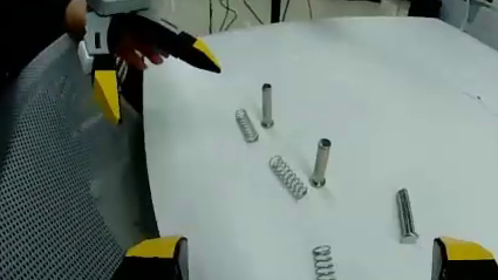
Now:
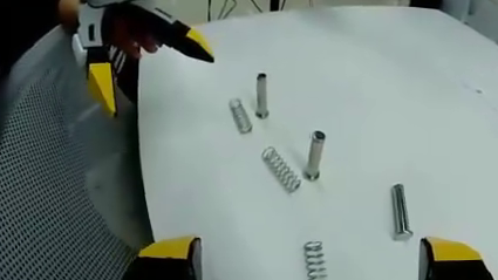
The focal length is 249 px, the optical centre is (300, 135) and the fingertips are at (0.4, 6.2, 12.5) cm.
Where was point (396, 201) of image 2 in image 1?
[401, 206]
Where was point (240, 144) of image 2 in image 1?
[247, 153]
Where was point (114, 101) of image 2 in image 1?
[119, 108]
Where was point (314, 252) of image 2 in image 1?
[323, 256]
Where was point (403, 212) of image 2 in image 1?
[408, 216]
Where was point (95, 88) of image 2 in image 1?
[100, 96]
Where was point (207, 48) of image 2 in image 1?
[214, 59]
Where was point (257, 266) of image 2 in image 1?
[265, 272]
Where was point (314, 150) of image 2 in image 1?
[320, 157]
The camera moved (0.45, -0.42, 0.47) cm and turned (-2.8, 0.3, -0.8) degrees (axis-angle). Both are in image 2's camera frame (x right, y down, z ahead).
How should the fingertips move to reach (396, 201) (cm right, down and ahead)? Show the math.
Match in image 1: (401, 206)
Lens distortion: too large to triangulate
Depth by eye ~ 22.8 cm
Right of the camera ~ 9.5 cm
Down from the camera ~ 6.6 cm
Offset = (right, down, depth) - fingertips = (9.5, 6.6, 22.8) - (0.4, 6.2, 12.5) = (9.1, 0.4, 10.3) cm
Between the fingers? no
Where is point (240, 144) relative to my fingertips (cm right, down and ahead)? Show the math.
Match in image 1: (247, 153)
Lens distortion: small
Without the rotation = (247, 153) rotated by (2.8, -0.3, 0.8) degrees = (246, 140)
Shift in x = 246 - 240 = 6 px, too small to triangulate
Depth by eye ~ 27.5 cm
Right of the camera ~ -6.8 cm
Down from the camera ~ 1.1 cm
Offset = (right, down, depth) - fingertips = (-6.8, 1.1, 27.5) - (0.4, 6.2, 12.5) = (-7.2, -5.1, 15.0) cm
Between the fingers? no
